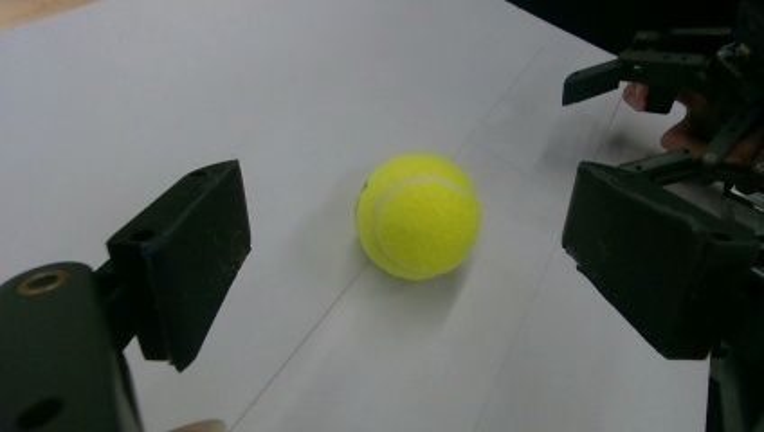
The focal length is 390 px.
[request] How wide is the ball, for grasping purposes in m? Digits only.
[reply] 0.06
